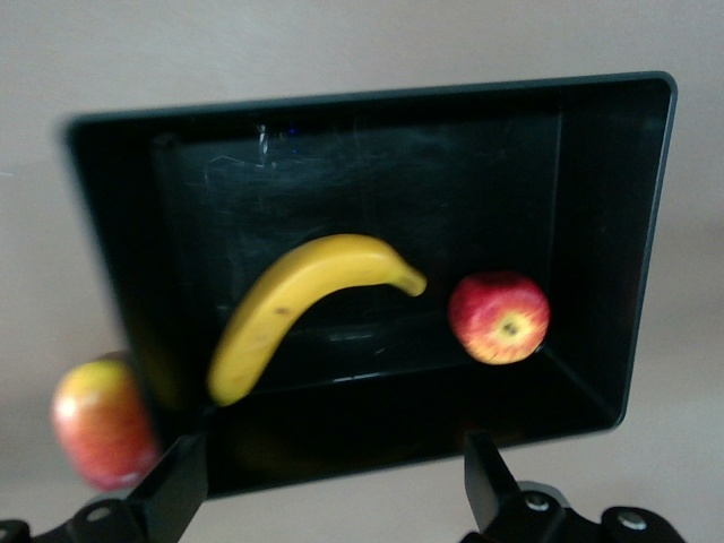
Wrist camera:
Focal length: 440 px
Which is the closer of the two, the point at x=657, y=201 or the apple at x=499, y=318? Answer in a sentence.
Of the apple at x=499, y=318 and the point at x=657, y=201, the one nearer the lens is the point at x=657, y=201.
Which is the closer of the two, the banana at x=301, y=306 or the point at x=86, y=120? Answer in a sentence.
Of the point at x=86, y=120 and the banana at x=301, y=306, the one nearer the lens is the point at x=86, y=120.
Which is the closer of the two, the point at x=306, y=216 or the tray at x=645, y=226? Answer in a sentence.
Of the tray at x=645, y=226 and the point at x=306, y=216, the one nearer the lens is the tray at x=645, y=226.
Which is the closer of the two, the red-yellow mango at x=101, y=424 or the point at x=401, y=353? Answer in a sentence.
Of the point at x=401, y=353 and the red-yellow mango at x=101, y=424, the one nearer the lens is the red-yellow mango at x=101, y=424.
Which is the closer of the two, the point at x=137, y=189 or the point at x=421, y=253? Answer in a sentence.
Of the point at x=421, y=253 and the point at x=137, y=189, the one nearer the lens is the point at x=137, y=189.
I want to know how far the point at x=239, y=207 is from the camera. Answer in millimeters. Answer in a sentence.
Along the camera's viewing axis, the point at x=239, y=207 is 322 millimetres out.
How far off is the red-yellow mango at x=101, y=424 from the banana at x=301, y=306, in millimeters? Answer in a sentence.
The vector from the banana at x=301, y=306 to the red-yellow mango at x=101, y=424 has a length of 167 millimetres.
